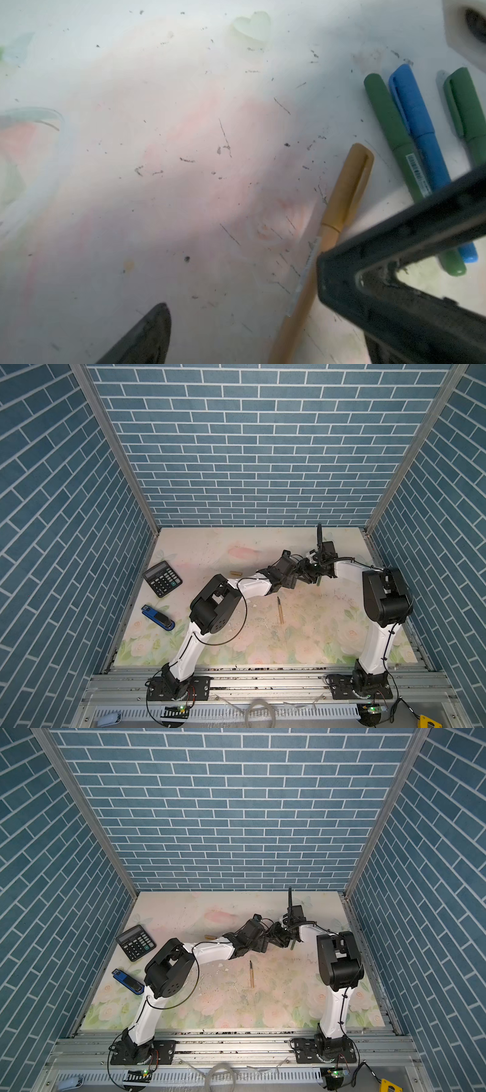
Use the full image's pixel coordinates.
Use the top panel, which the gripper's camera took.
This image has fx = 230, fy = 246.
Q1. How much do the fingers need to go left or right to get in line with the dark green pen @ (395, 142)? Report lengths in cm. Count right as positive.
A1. 9.3

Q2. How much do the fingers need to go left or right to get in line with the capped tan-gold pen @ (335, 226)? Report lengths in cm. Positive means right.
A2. 4.4

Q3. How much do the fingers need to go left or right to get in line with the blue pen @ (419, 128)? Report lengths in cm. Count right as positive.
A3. 11.1

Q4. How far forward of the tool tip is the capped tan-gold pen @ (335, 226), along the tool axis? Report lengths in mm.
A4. 50

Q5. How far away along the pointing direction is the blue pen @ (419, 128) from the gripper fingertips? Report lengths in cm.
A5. 9.5

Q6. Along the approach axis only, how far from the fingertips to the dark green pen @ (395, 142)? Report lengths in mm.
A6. 90

